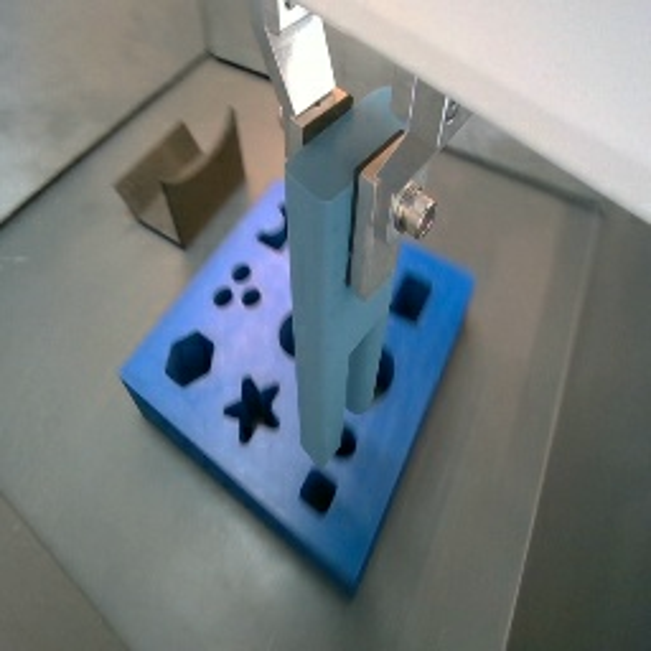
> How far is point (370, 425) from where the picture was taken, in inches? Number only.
11.9
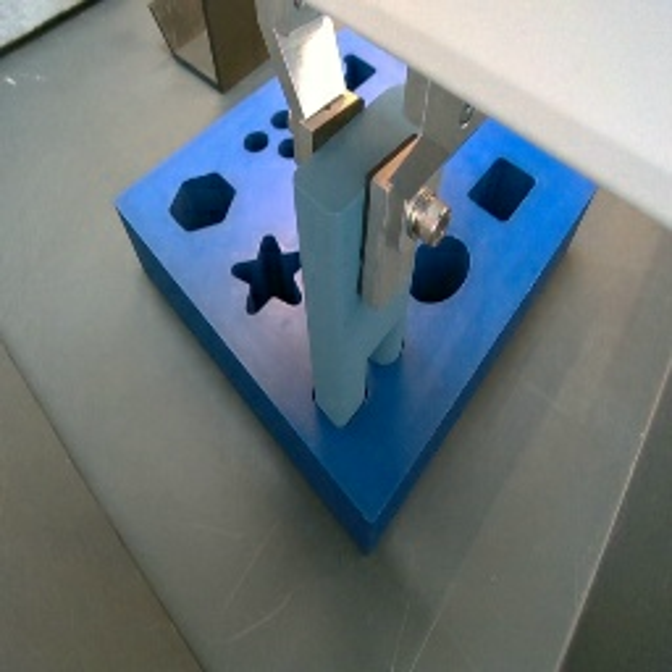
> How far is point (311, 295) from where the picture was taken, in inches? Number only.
5.9
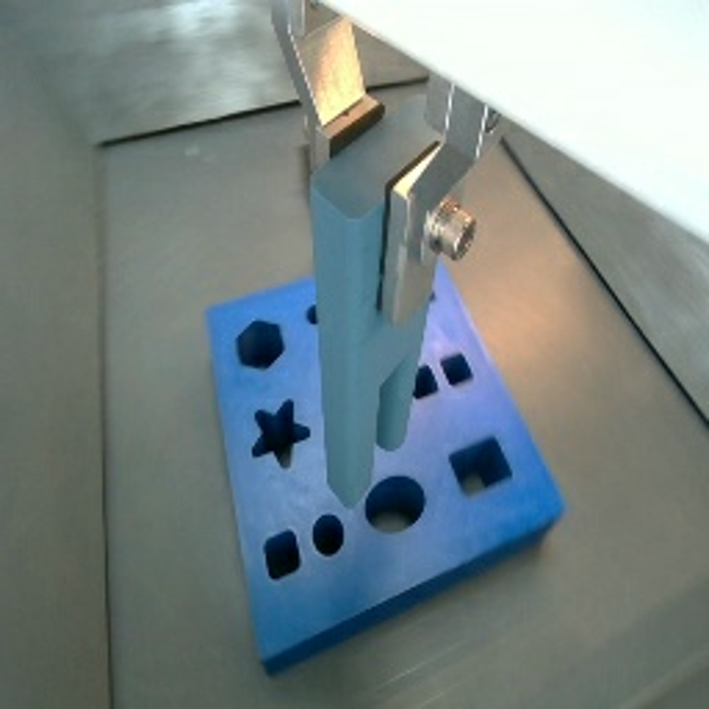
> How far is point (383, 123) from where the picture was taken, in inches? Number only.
5.4
